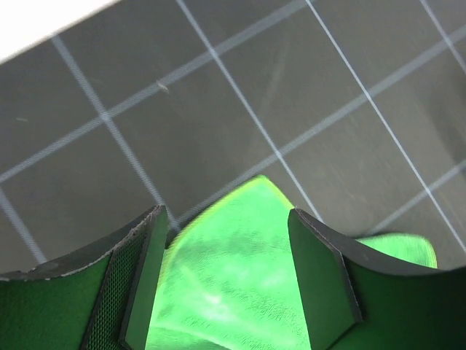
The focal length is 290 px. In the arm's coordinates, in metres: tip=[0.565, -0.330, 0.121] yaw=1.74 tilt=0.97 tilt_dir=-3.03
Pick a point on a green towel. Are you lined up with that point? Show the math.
Green towel: pixel (228, 292)
Where the gripper would land if lowered straight down: (218, 208)
Error right in the image ≈ 0.010 m
Error up in the image ≈ -0.072 m
Image right, in the arm's axes = (cos(yaw), sin(yaw)) = (cos(1.74), sin(1.74)) = (-0.168, 0.986)
Image up, in the arm's axes = (-sin(yaw), cos(yaw)) = (-0.986, -0.168)
Move = error right · image right + error up · image up = 0.010 · (-0.168, 0.986) + (-0.072) · (-0.986, -0.168) = (0.069, 0.022) m
Target = tip + move = (0.565, -0.330) + (0.069, 0.022) = (0.634, -0.308) m
Length of the move = √(0.069² + 0.022²) = 0.072 m
Lined up (within 0.02 m)? 0.072 ≥ 0.02, so no
